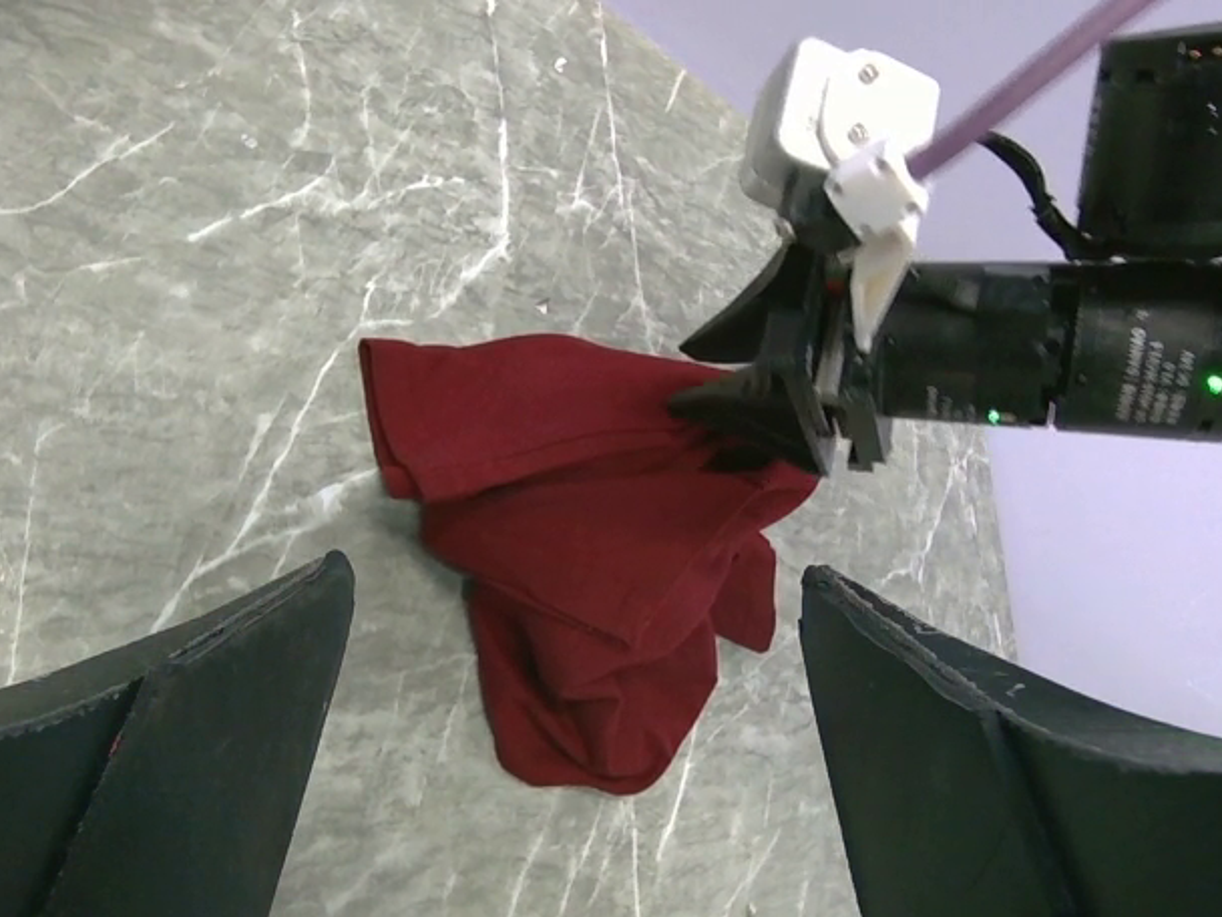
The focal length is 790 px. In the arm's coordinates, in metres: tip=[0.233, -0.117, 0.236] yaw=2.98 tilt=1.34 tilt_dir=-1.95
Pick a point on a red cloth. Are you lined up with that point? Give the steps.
Red cloth: at (609, 552)
Where the gripper would land if lowered vertically: (209, 685)
Gap right in the picture: about 0.133 m
Gap up in the picture: about 0.064 m
Picture right, in the arm's axes = (cos(yaw), sin(yaw)) = (cos(2.98), sin(2.98)) = (-0.987, 0.161)
Picture up, in the arm's axes = (-sin(yaw), cos(yaw)) = (-0.161, -0.987)
Move = gap right * picture right + gap up * picture up = 0.133 * (-0.987, 0.161) + 0.064 * (-0.161, -0.987) = (-0.142, -0.042) m
Target = tip + move = (0.233, -0.117) + (-0.142, -0.042) = (0.091, -0.159) m
Length of the move = sqrt((-0.142)^2 + (-0.042)^2) = 0.148 m
Lined up (within 0.02 m)? 0.148 >= 0.02, so no
